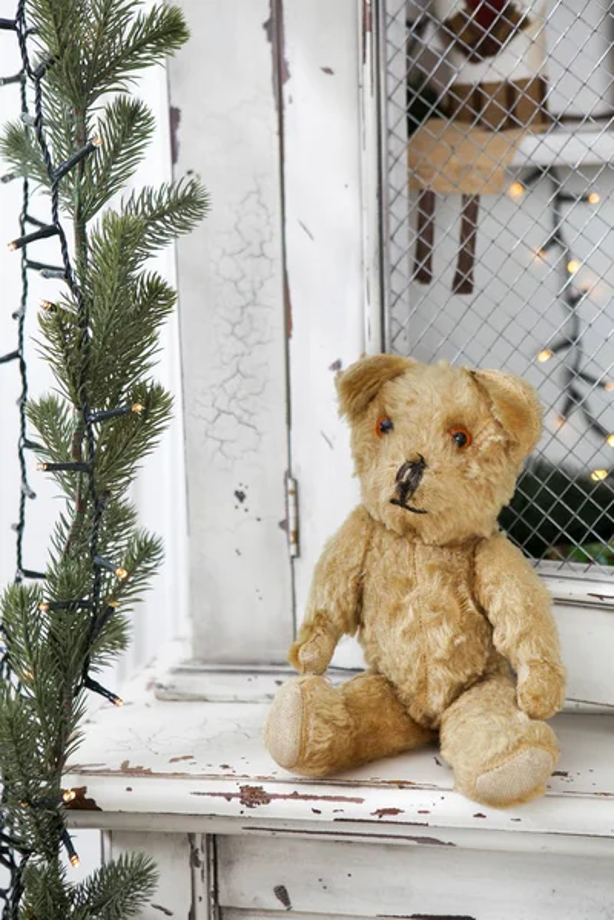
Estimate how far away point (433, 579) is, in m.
1.503
